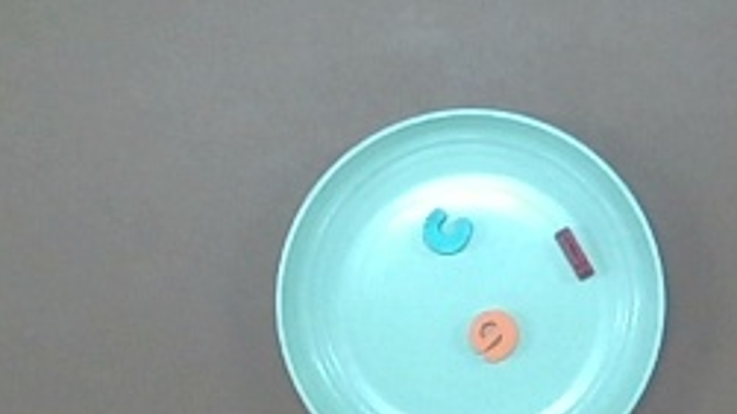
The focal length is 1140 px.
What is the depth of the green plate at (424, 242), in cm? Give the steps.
Physical span ≈ 19.8 cm
Edge pixels: (277, 302), (665, 302)
Span in pixels = 665 - 277 = 388 px
Depth = focal length · physical span / span in pixels = 1140 · 19.8 / 388 = 58.2 cm
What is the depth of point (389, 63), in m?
0.59
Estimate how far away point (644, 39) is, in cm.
59.0
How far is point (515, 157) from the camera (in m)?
0.58
